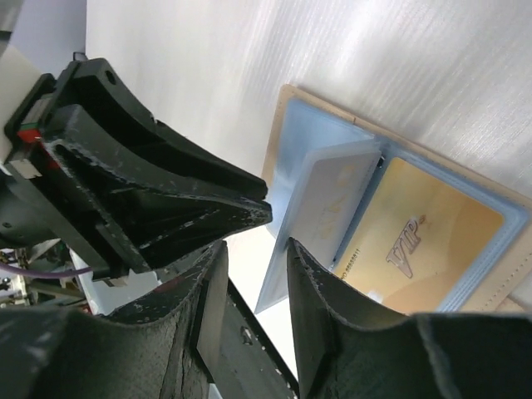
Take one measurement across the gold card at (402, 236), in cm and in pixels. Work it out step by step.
True span ≈ 5.4 cm
Edge pixels: (363, 215), (464, 271)
Span in pixels = √((464 − 363)² + (271 − 215)²) = 115 px
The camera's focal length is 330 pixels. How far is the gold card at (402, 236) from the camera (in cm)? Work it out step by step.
Depth = focal length × true span ÷ span in pixels = 330 × 5.4 ÷ 115 = 15.5 cm
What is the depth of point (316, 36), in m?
0.192
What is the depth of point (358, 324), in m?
0.061
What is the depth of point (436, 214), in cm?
15.1
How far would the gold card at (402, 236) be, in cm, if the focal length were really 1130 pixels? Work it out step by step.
Depth = focal length × true span ÷ span in pixels = 1130 × 5.4 ÷ 115 = 53.1 cm
